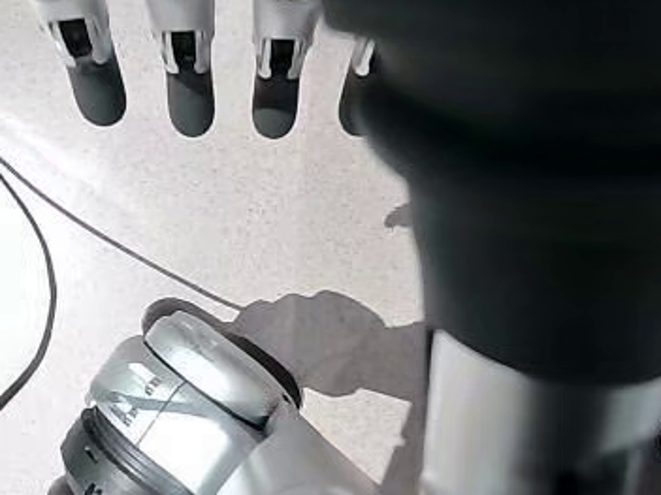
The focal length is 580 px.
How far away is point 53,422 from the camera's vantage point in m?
0.57

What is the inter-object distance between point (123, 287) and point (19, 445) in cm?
20.5

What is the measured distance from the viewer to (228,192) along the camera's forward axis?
0.64 meters

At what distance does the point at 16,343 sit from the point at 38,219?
140 millimetres

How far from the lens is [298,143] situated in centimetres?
66.7

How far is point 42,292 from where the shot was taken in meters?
0.58

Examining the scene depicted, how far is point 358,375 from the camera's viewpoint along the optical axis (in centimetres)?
66.0

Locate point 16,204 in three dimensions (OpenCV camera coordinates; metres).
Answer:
(-0.345, -0.049, 0.584)

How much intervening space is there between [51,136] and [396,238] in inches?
15.93

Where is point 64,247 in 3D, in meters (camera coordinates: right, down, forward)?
(-0.294, -0.001, 0.594)

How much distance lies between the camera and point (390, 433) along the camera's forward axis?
26.04 inches

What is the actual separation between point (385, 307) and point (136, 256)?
0.29m

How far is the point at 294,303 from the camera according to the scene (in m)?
0.65

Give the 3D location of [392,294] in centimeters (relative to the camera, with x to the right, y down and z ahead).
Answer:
(6.7, 5.5, 67.8)

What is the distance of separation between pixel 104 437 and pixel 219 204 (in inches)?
17.06

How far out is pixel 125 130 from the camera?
2.023 feet

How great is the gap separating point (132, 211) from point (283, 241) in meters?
0.17

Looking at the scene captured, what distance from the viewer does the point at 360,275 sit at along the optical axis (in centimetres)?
67.2
